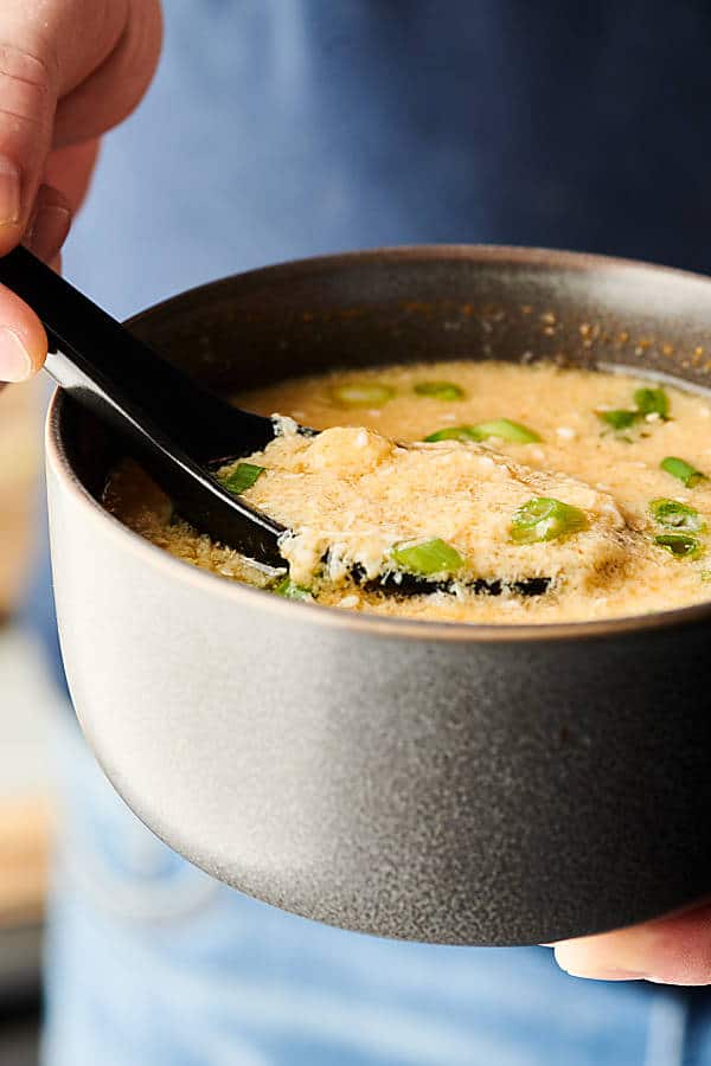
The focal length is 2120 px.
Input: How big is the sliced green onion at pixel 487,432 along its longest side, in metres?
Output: Roughly 0.018 metres
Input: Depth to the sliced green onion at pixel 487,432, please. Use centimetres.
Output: Roughly 33.8 centimetres
